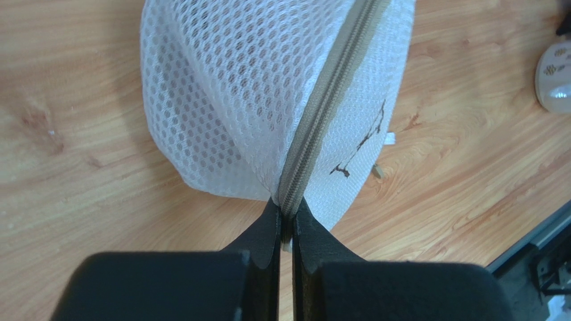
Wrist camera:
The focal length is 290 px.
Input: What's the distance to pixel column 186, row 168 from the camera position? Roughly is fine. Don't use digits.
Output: Sixteen centimetres
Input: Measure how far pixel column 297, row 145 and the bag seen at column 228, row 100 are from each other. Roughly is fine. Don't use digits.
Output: Three centimetres
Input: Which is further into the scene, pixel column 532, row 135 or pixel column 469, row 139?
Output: Pixel column 532, row 135
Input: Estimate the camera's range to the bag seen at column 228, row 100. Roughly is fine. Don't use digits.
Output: Eleven centimetres
